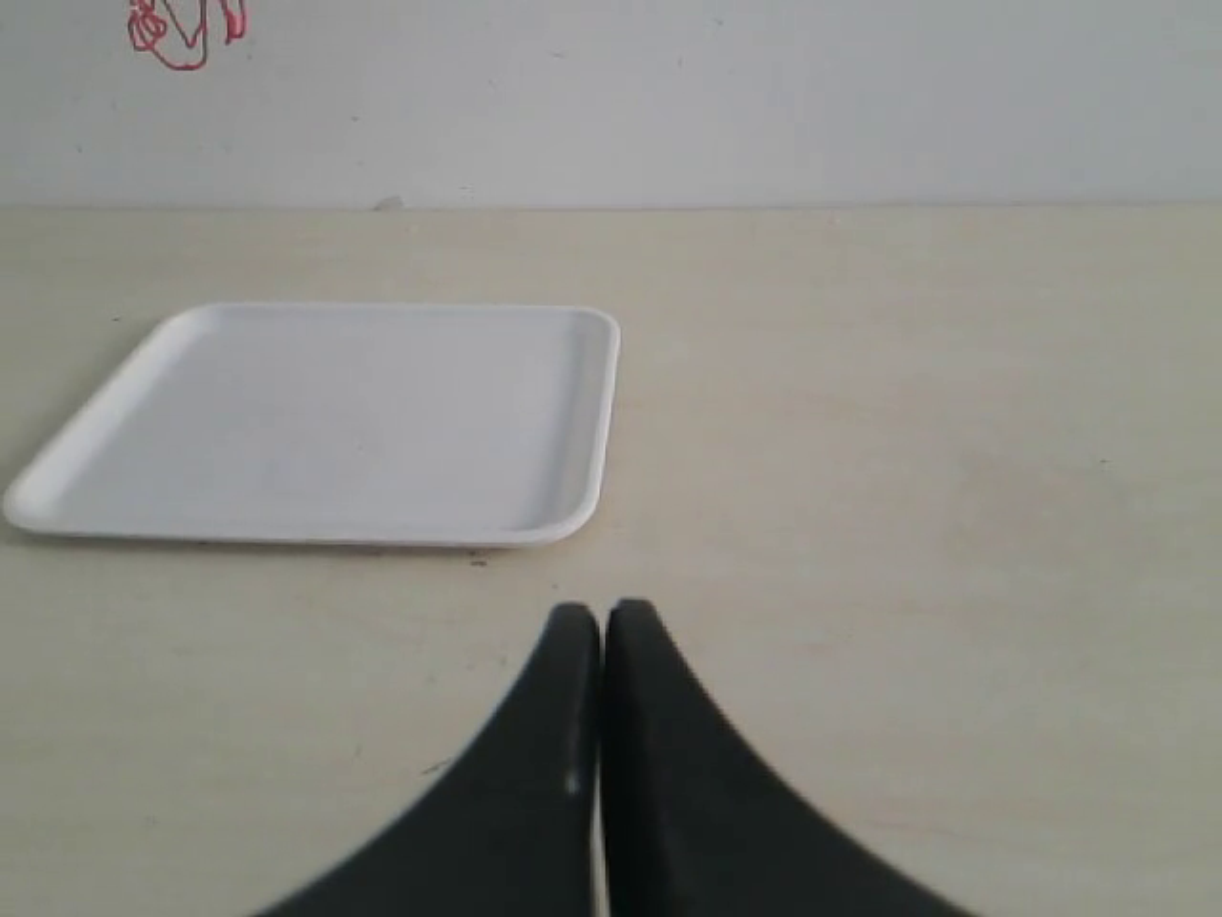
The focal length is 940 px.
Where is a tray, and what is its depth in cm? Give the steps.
Position in the image: (260, 421)
Endpoints: (70, 420), (607, 427)
Apparent size = √((607 − 70)² + (427 − 420)²) = 537 px
Physical size ≈ 26.4 cm
Distance from the camera = focal length × physical size ÷ apparent size = 940 × 26.4 ÷ 537 = 46.2 cm
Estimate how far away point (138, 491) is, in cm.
43.1
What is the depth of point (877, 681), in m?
0.332
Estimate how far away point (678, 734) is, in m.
0.085
